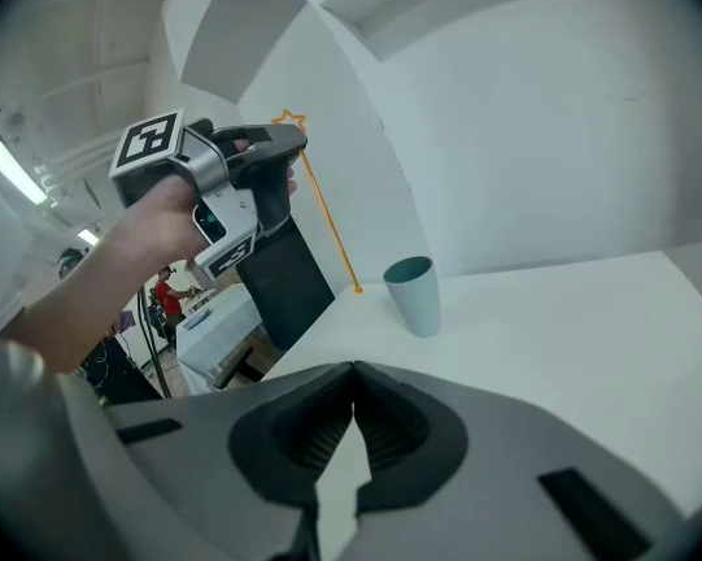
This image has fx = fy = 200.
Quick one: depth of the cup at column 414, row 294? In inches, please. 10.6 in
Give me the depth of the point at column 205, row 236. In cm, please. 13.3 cm
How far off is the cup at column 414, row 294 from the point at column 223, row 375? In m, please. 0.823 m
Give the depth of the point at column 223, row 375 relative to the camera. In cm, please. 68.4 cm
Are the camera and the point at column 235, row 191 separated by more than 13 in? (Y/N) N
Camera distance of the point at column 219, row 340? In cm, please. 96.1 cm
